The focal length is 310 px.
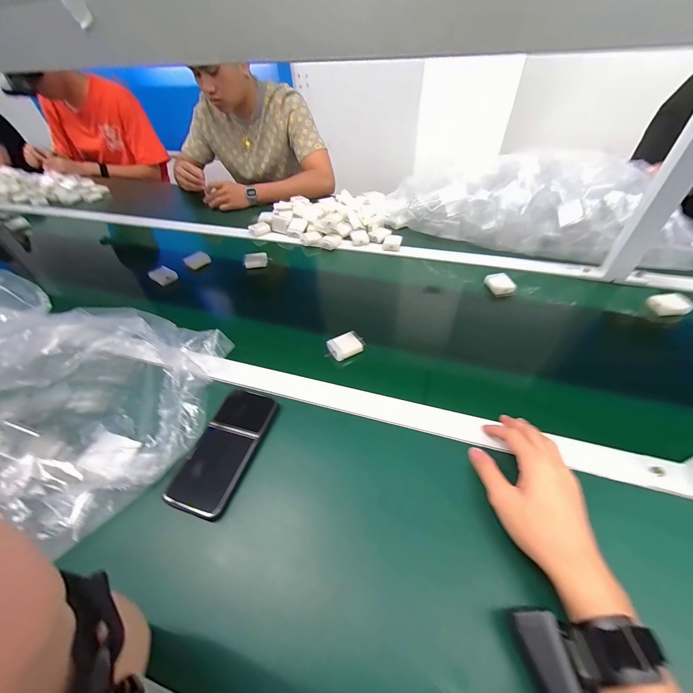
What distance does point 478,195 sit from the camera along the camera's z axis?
0.687 m

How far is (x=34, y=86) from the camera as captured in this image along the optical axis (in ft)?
3.309

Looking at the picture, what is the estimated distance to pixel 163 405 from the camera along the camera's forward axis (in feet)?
1.403

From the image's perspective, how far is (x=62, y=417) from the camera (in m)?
0.441

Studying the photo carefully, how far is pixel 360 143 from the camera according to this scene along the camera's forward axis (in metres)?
1.630

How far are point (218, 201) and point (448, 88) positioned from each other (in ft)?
3.052

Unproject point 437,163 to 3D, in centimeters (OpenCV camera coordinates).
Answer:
(37.8, -75.8, 126.5)

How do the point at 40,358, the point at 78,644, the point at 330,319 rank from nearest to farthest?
the point at 78,644 → the point at 40,358 → the point at 330,319

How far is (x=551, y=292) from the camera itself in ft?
2.446

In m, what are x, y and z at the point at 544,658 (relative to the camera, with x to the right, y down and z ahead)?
(0.154, 0.242, 0.238)

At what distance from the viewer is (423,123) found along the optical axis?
1.188m

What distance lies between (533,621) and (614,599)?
0.064 meters

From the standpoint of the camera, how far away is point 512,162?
2.246 ft

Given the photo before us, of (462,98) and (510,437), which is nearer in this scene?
(510,437)

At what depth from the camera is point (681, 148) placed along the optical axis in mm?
476

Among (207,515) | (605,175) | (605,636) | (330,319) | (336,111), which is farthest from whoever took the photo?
(330,319)

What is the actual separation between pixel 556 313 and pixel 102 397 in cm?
95.2

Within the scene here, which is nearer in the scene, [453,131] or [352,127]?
[453,131]

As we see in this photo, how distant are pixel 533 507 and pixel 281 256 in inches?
48.65

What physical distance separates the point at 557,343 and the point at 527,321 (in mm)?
89

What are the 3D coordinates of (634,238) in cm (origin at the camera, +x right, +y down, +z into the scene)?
(53.2, -19.9, 56.5)

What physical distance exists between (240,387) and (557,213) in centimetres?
72.6

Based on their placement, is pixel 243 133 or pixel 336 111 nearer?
pixel 243 133
